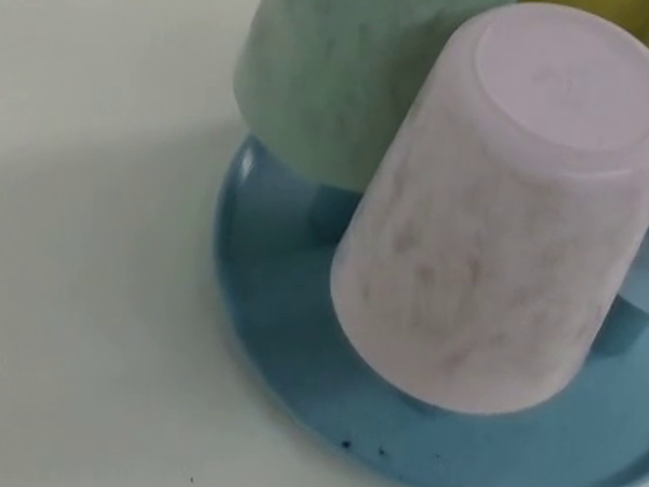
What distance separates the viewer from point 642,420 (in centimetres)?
39.0

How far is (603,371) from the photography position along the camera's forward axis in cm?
40.0

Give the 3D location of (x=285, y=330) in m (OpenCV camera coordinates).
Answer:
(-0.014, 0.031, 0.380)

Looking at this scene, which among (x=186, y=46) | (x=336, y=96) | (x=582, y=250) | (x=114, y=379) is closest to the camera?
(x=582, y=250)

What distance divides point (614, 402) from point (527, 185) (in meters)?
0.182

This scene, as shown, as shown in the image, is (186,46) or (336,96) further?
(186,46)

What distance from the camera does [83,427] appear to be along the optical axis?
35.5 centimetres

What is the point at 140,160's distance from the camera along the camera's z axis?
0.429 meters

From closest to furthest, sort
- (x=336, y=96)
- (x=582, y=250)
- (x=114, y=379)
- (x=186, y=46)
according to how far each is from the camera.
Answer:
1. (x=582, y=250)
2. (x=336, y=96)
3. (x=114, y=379)
4. (x=186, y=46)

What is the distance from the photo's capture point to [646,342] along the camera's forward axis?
0.411 meters

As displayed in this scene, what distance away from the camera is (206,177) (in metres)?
0.429

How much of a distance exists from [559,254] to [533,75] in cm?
4.2

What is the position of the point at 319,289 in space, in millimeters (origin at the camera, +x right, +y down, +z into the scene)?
(-2, 17, 393)

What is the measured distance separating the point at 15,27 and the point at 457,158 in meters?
0.280

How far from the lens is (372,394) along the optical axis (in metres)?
0.373

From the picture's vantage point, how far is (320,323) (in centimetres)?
38.5

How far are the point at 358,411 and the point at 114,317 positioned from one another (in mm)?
94

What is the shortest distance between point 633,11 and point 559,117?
0.271 feet

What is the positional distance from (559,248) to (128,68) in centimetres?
26.1

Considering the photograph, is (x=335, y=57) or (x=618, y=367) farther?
(x=618, y=367)

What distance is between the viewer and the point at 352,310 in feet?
0.974

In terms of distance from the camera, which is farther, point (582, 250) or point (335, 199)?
point (335, 199)

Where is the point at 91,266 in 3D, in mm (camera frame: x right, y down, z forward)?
(-86, 9, 395)
